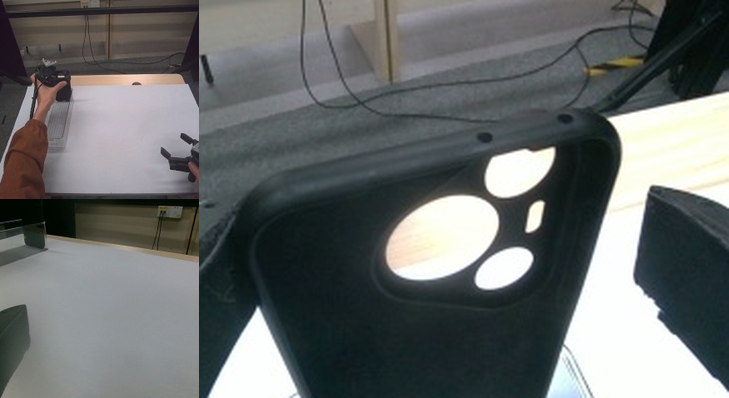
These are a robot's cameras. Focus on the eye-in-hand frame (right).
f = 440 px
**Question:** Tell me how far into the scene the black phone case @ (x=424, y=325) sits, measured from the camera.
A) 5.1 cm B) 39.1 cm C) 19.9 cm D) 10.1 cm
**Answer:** D)

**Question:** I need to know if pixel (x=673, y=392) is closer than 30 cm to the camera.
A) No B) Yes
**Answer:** B)

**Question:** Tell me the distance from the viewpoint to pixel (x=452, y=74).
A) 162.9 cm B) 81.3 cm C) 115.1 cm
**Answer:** A)

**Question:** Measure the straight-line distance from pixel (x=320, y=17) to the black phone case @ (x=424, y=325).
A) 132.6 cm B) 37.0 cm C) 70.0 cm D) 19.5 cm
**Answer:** A)

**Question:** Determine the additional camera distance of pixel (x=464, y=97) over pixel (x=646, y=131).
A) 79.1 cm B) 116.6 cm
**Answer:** B)

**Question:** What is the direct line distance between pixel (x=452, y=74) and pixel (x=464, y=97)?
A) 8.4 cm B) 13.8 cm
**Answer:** B)

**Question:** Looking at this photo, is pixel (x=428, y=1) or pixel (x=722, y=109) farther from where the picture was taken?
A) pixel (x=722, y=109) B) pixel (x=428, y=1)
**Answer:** B)

